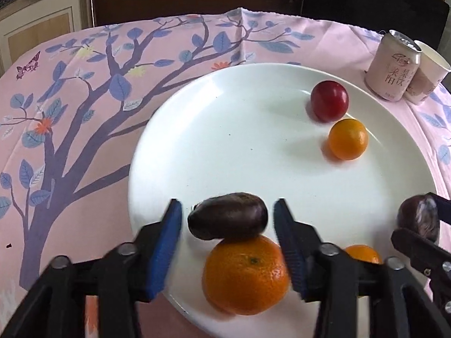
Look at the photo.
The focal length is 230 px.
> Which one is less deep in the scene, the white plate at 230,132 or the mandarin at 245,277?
The nearer one is the mandarin.
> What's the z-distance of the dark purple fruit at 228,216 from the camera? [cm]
It's 10.2 centimetres away.
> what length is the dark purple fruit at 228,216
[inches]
I'd say 1.5 inches.
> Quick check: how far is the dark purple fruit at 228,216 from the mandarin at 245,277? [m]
Just about 0.031 metres.
